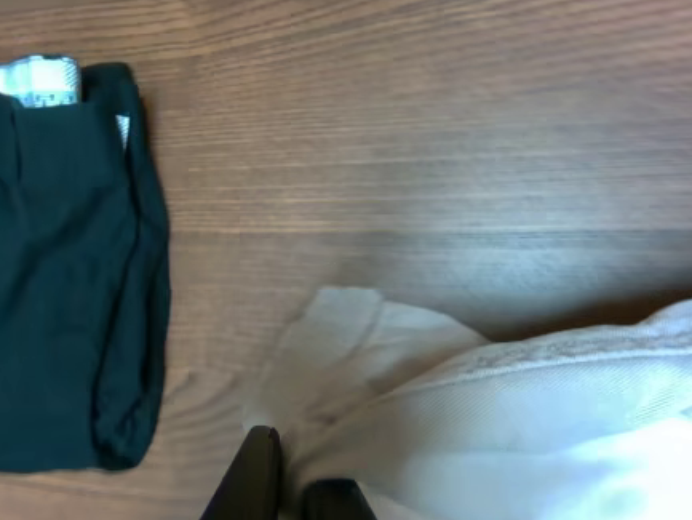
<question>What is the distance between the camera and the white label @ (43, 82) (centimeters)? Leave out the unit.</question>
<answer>28.9</answer>
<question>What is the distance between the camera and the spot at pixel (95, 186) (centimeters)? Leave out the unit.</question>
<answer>29.5</answer>
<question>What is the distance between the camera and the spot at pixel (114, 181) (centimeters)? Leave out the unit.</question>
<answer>29.9</answer>
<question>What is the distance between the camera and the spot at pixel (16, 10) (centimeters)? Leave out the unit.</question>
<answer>36.4</answer>
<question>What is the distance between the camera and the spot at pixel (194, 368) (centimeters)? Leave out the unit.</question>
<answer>32.6</answer>
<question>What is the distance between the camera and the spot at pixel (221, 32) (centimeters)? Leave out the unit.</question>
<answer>34.6</answer>
